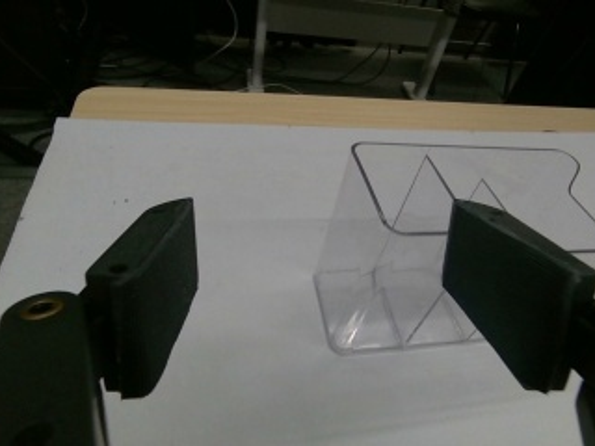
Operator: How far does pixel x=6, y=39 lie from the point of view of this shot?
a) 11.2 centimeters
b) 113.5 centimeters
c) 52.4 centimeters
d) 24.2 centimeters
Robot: b
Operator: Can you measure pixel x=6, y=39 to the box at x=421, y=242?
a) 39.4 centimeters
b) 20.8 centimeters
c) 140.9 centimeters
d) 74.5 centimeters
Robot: c
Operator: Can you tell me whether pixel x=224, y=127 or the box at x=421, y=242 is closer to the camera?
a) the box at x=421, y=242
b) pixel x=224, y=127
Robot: a
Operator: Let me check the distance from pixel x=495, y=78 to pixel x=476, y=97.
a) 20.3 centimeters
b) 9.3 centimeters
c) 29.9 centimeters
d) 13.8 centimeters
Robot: c
